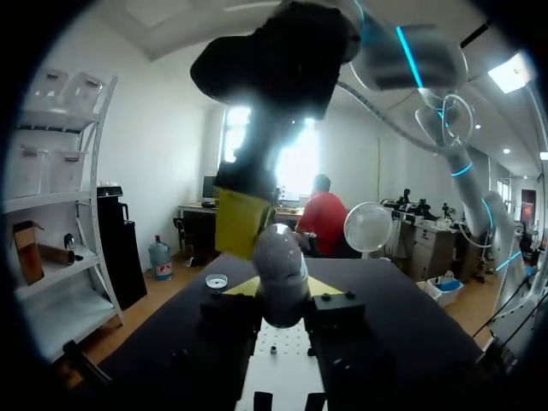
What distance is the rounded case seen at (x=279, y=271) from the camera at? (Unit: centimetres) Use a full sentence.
The z-distance from the camera to the rounded case seen at (x=279, y=271) is 8 cm.
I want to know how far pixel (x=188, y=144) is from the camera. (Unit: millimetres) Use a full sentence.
The estimated depth of pixel (x=188, y=144) from the camera is 2346 mm.
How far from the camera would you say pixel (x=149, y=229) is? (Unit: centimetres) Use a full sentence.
Measured from the camera, pixel (x=149, y=229) is 173 cm away.
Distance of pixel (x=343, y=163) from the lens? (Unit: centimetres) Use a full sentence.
Looking through the camera, pixel (x=343, y=163) is about 266 cm away.
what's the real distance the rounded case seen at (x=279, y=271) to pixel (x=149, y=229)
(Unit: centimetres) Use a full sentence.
The 3D distance between the rounded case seen at (x=279, y=271) and pixel (x=149, y=229) comes to 231 cm.
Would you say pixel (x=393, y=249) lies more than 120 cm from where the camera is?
yes
